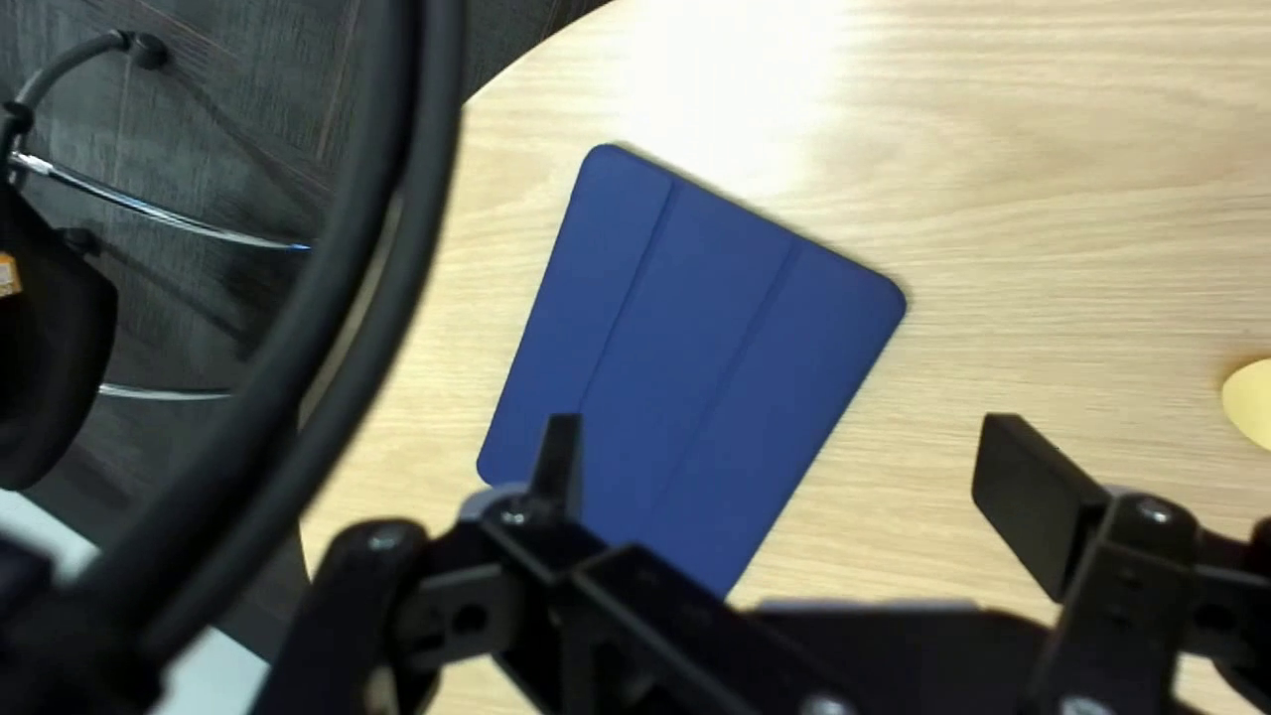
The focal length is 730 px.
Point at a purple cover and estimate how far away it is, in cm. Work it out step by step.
Location: (685, 367)
Opposite edges: (533, 305), (821, 446)
Size in pixels = √((821 - 533)² + (446 - 305)²) = 321 px
Actual size ≈ 19.8 cm
Distance from the camera = focal length × actual size / size in pixels = 730 × 19.8 / 321 = 45.0 cm
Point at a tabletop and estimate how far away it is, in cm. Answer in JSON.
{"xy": [1044, 248], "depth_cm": 37.3}
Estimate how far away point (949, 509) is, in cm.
44.0
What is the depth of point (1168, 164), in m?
0.340
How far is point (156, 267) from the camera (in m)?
1.633
